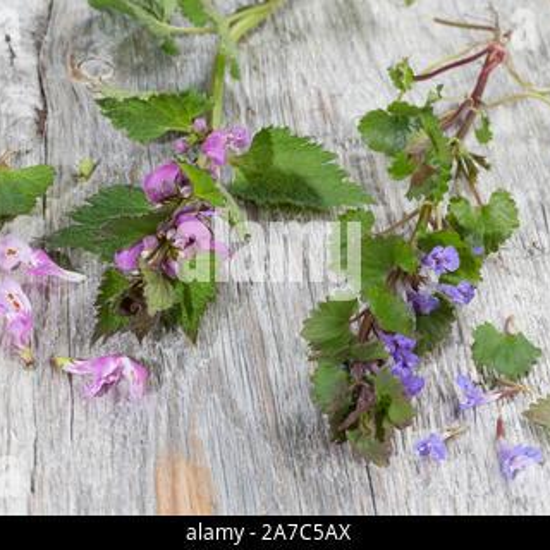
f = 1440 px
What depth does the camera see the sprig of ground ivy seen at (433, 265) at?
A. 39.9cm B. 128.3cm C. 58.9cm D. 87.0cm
A
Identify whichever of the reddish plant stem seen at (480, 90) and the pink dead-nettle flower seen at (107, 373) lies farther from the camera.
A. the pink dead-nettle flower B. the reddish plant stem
B
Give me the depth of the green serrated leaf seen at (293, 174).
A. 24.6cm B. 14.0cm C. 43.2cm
C
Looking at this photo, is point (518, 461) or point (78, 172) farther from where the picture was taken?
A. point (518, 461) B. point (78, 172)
B
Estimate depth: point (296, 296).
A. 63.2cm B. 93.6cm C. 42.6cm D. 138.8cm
C
